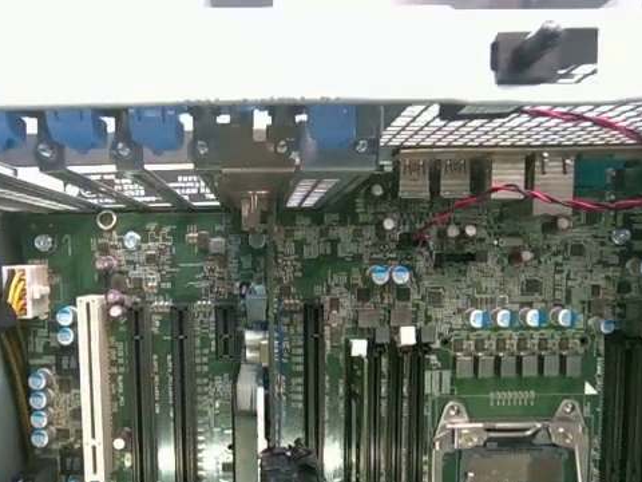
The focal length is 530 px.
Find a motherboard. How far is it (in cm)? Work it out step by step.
Pixel: (432, 355)
Endpoints: (30, 357), (605, 363)
Apparent size = √((605 - 30)² + (363 - 357)²) = 575 px
True size ≈ 27.4 cm
Distance from the camera = focal length · true size / apparent size = 530 · 27.4 / 575 = 25.3 cm
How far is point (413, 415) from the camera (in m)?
0.250
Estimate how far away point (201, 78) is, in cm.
9.5
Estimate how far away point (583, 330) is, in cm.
24.8
